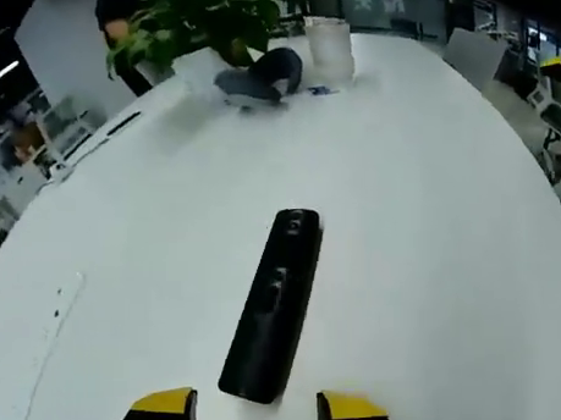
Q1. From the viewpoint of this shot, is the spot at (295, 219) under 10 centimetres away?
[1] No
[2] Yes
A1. 1

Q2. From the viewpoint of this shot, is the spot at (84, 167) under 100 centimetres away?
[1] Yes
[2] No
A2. 1

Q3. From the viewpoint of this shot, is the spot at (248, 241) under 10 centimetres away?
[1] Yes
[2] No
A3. 2

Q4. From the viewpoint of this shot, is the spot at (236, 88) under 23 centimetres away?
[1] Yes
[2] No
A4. 2

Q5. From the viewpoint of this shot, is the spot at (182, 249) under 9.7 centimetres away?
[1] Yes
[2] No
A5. 2

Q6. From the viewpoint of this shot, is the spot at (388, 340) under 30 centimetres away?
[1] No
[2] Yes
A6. 2

